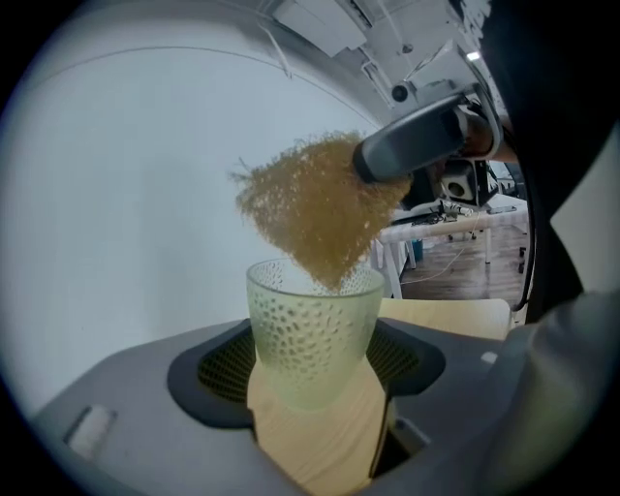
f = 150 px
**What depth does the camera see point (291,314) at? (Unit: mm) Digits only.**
70

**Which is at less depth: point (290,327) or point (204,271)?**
point (290,327)

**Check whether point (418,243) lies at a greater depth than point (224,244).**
Yep.

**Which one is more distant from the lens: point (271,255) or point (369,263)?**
point (369,263)

